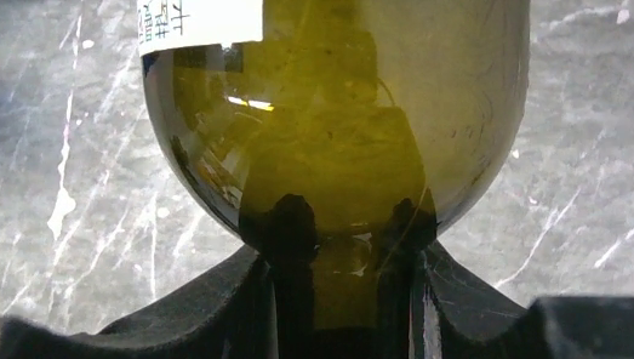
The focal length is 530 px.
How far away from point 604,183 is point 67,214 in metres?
0.40

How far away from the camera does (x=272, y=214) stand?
8.8cm

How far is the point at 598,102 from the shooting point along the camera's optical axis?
1.159 ft

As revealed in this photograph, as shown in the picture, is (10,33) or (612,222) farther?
(10,33)

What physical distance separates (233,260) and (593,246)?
0.33 m

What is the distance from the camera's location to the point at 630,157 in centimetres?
35.1

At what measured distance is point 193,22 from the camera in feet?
0.26

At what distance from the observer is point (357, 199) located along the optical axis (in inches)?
3.26

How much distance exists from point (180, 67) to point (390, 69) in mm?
33

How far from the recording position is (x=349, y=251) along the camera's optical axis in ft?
0.30

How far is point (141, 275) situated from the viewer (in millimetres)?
419

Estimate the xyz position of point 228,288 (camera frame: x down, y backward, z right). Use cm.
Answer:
(1.9, -9.5, -1.5)

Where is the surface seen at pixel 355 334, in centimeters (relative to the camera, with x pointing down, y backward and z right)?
(2.8, -9.5, 0.7)

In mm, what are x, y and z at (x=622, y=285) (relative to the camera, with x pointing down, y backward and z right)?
(76, -355, 218)

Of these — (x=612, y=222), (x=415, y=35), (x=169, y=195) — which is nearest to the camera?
(x=415, y=35)

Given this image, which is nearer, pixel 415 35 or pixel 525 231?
pixel 415 35

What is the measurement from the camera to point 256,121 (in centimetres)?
7.9

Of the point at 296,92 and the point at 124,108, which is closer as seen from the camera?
the point at 296,92

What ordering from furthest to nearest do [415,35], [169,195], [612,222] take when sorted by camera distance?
[169,195], [612,222], [415,35]

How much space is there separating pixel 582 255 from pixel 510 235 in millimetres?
53

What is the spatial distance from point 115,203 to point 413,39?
385 millimetres

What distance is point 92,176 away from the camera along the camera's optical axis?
1.388 feet

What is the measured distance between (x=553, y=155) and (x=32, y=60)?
40.2 centimetres
